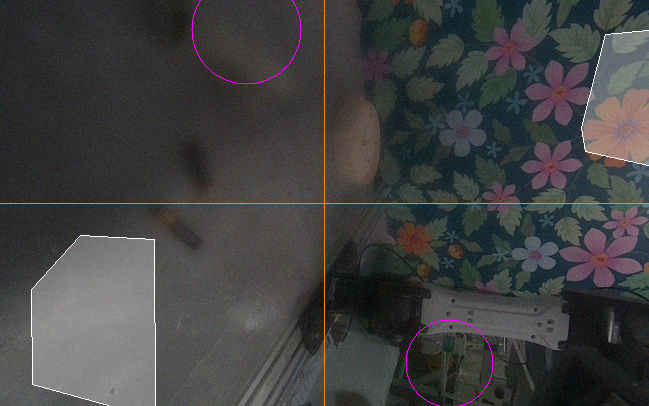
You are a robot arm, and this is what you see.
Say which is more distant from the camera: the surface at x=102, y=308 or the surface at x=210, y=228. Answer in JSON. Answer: {"value": "surface at x=210, y=228"}
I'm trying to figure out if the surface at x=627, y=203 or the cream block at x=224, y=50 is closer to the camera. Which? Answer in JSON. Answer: {"value": "cream block at x=224, y=50"}
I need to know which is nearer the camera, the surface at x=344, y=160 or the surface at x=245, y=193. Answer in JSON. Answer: {"value": "surface at x=245, y=193"}
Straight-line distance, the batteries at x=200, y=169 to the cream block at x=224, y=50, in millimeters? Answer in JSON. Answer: {"value_mm": 87}
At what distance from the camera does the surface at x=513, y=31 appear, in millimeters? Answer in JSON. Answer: {"value_mm": 539}
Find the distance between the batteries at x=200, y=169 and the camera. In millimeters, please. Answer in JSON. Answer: {"value_mm": 280}
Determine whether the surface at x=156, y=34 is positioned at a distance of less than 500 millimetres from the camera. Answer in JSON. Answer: {"value": true}
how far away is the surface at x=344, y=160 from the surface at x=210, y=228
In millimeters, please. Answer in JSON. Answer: {"value_mm": 266}
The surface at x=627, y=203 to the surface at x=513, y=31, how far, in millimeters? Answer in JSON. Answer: {"value_mm": 358}
